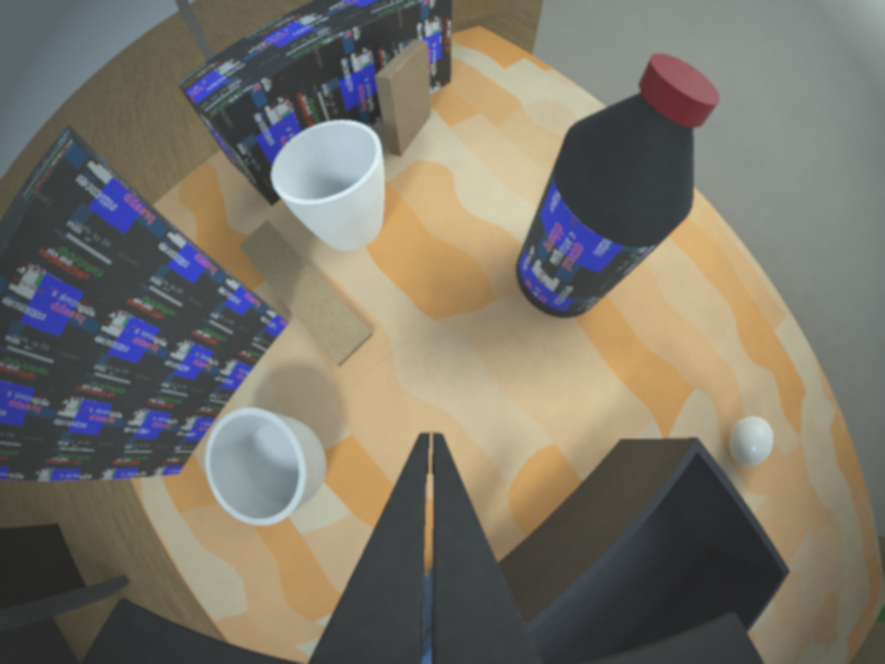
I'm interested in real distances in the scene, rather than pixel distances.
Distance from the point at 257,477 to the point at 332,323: 12.5 centimeters
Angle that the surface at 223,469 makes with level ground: 86°
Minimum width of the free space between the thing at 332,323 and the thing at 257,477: 4.7 centimeters
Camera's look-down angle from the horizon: 75°
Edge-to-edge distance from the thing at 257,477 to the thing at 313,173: 12.0 centimeters
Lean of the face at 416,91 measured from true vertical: 0°
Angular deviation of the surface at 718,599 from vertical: 0°
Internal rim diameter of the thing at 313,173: 6.7 centimeters
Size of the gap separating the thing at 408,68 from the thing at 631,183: 13.6 centimeters
